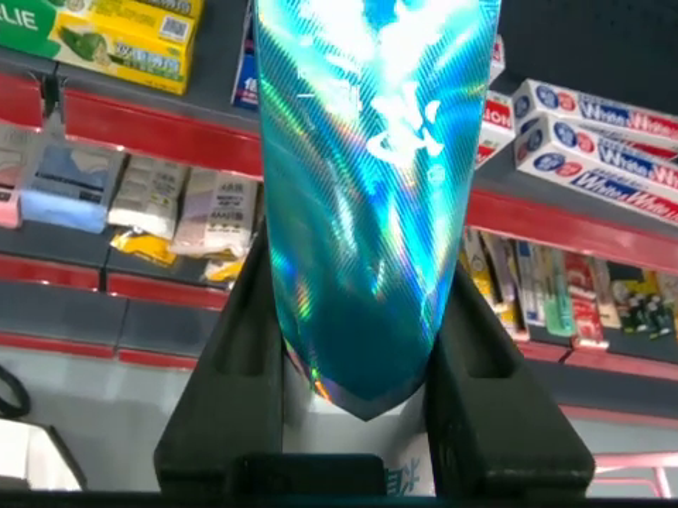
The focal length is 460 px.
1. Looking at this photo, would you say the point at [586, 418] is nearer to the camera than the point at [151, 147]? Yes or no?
no
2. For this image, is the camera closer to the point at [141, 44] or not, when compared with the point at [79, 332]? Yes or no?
yes
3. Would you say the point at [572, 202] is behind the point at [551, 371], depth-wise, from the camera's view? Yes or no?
no
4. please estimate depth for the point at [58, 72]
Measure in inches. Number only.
12.7
